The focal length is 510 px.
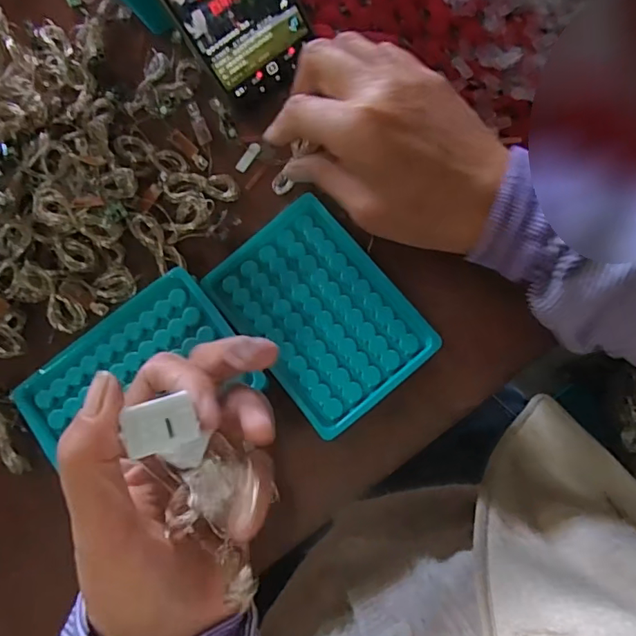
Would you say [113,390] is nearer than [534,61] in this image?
Yes

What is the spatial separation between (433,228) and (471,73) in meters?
0.172

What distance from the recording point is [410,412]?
32.2cm

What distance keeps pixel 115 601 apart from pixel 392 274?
0.235 meters

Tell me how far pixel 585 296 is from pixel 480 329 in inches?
3.80

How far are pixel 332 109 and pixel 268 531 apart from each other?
235mm

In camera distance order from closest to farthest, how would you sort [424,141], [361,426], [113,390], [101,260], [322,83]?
[113,390]
[424,141]
[322,83]
[361,426]
[101,260]

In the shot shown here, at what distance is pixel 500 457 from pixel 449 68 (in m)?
0.288

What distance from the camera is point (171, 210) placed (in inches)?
13.82

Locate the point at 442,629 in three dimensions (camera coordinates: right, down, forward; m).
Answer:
(0.063, 0.157, 0.259)

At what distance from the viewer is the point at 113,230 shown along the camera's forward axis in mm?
344

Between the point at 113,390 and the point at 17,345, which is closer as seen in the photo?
the point at 113,390

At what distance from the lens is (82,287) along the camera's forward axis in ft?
1.135

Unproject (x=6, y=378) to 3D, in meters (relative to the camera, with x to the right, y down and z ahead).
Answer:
(-0.207, 0.040, 0.343)

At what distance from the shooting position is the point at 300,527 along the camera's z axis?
30.8 cm

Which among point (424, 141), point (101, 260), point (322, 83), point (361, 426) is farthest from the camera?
point (101, 260)

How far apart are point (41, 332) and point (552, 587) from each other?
0.339 metres

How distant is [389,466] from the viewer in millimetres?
322

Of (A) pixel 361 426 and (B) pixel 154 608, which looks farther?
(A) pixel 361 426

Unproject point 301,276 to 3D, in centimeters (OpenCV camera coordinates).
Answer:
(-1.1, -2.7, 33.8)

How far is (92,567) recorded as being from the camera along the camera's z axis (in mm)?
193

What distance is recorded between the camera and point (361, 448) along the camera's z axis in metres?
0.320

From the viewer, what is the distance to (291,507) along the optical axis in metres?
0.308
